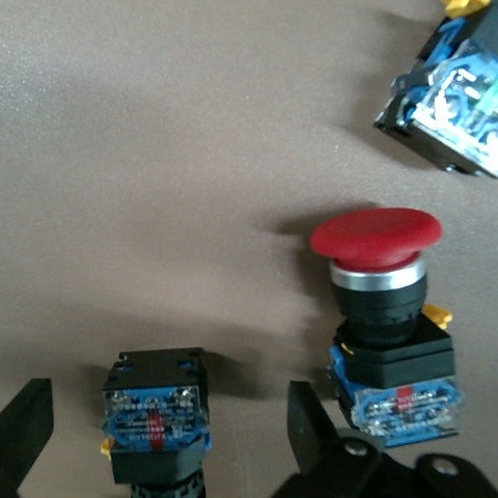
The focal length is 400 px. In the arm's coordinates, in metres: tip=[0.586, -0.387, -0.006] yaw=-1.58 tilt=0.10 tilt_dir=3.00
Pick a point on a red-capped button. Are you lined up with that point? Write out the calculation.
Red-capped button: at (381, 239)
Spot straight below the gripper: (171, 405)
Gap right in the image ≈ 0.067 m
Gap up in the image ≈ 0.072 m
Image right, in the arm's axes = (cos(yaw), sin(yaw)) = (cos(-1.58), sin(-1.58)) = (-0.009, -1.000)
Image up, in the arm's axes = (-sin(yaw), cos(yaw)) = (1.000, -0.009)
Move = gap right × image right + gap up × image up = 0.067 × (-0.009, -1.000) + 0.072 × (1.000, -0.009) = (0.071, -0.068) m
New position = tip + move = (0.586, -0.387) + (0.071, -0.068) = (0.657, -0.455) m
Distance to move = √(0.071² + (-0.068)²) = 0.098 m
Lined up (within 0.02 m)? 0.098 ≥ 0.02, so no
